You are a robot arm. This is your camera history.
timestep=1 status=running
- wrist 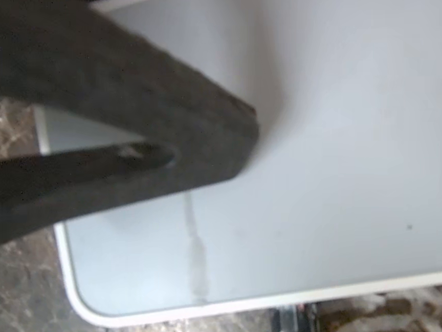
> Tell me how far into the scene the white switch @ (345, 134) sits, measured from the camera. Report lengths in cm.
around 7.2 cm
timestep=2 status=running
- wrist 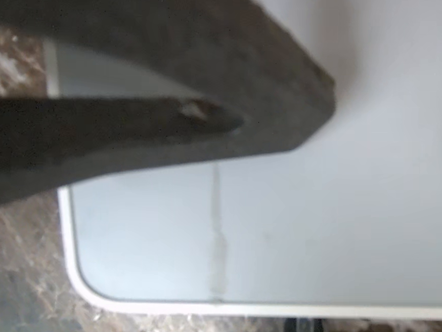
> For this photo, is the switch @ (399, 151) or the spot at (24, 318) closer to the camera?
the switch @ (399, 151)
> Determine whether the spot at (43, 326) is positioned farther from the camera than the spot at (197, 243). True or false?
true
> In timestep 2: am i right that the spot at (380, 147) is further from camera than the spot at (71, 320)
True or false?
false
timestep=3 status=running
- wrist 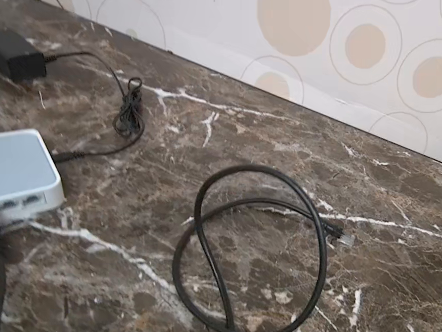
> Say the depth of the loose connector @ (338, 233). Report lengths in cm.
around 33.9 cm
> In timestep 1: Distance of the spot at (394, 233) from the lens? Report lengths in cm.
around 6.6 cm
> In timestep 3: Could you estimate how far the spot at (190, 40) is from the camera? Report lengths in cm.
around 57.8 cm
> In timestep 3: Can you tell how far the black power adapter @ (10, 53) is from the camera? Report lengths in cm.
around 42.3 cm
